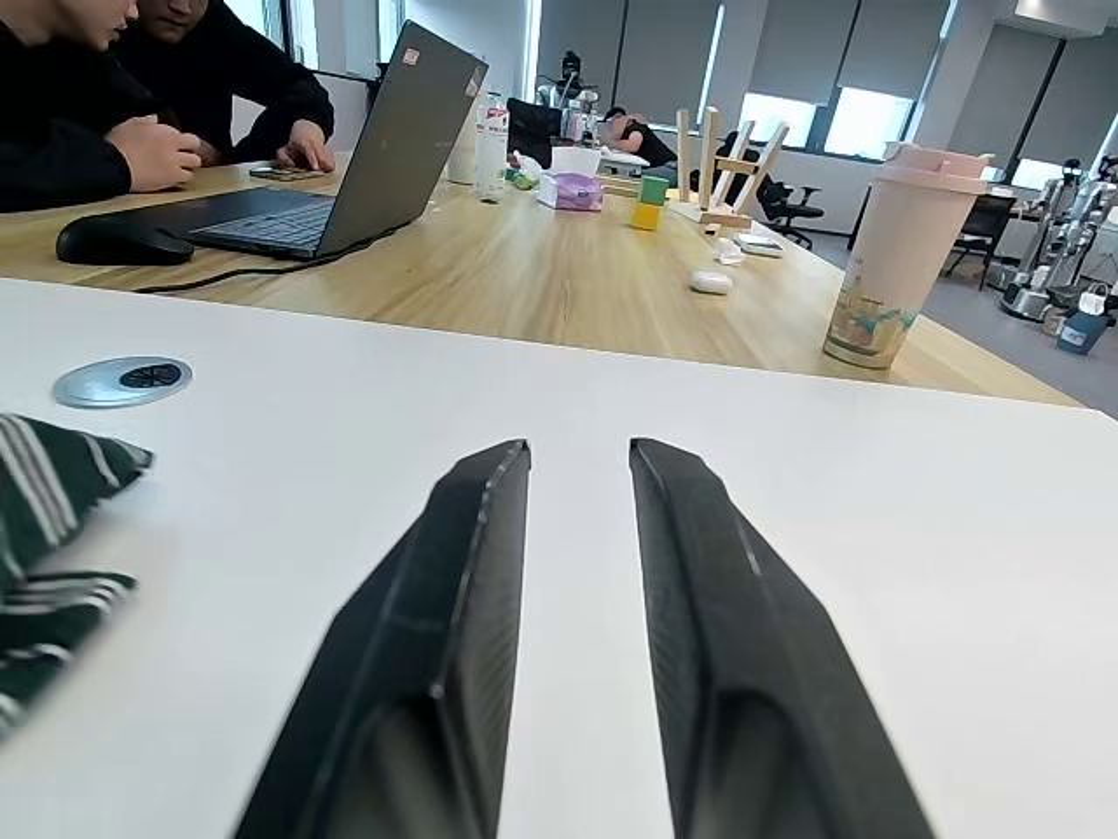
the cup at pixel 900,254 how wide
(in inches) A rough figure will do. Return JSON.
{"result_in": 3}
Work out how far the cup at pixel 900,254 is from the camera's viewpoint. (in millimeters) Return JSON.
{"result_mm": 426}
